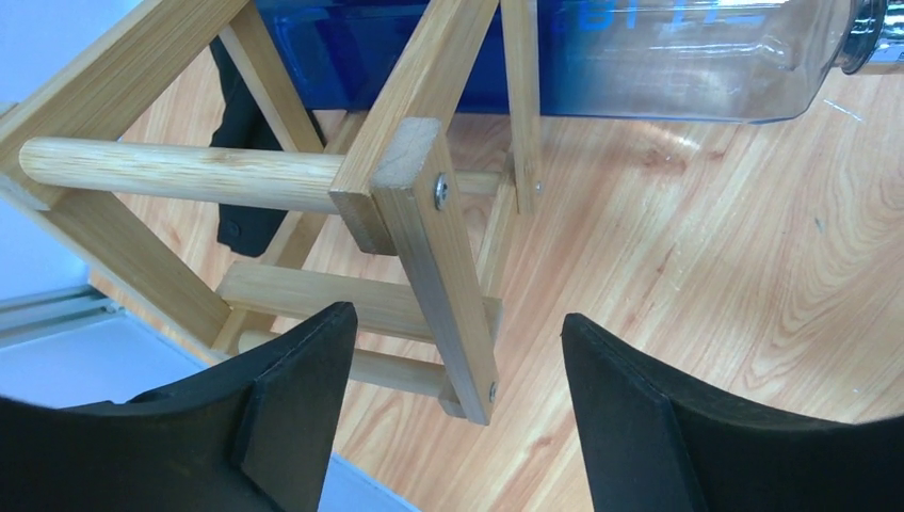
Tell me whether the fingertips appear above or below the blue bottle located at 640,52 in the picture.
below
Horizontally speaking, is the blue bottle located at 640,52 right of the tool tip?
yes
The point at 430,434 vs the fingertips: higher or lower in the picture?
lower
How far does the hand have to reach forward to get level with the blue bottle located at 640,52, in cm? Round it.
about 13 centimeters
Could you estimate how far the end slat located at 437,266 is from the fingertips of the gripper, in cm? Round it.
about 6 centimeters
